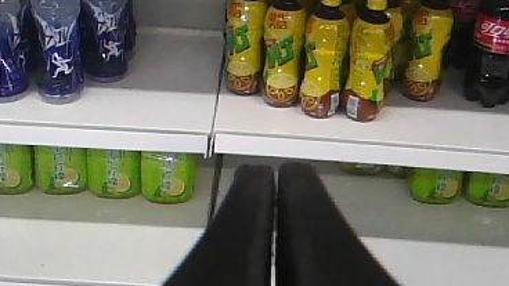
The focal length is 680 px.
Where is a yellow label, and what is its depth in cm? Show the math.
Position in the image: (245, 13)
Endpoints: (227, 36), (262, 39)
Size in pixels = sqrt((262 - 227)^2 + (39 - 36)^2) = 35 px
Real size ≈ 5.6 cm
Distance from the camera = focal length * real size / size in pixels = 680 * 5.6 / 35 = 108.8 cm
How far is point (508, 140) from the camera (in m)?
1.086
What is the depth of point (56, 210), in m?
1.036
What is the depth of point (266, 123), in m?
1.081
